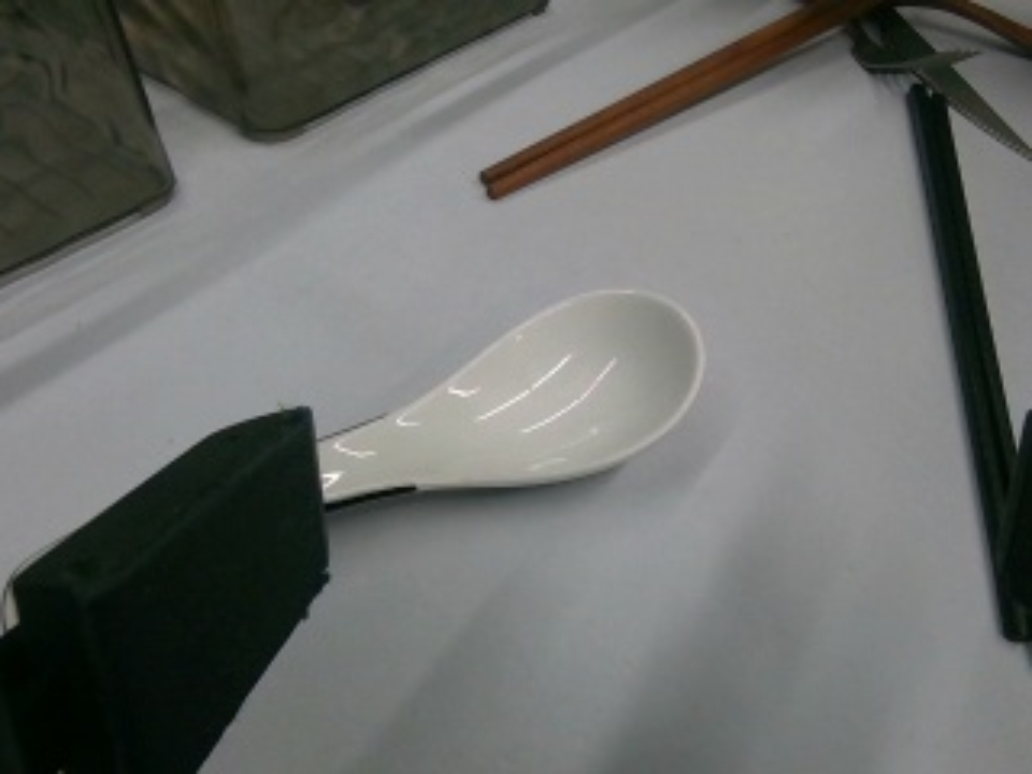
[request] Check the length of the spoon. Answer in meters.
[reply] 0.069m
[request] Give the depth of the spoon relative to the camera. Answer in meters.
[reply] 0.152m
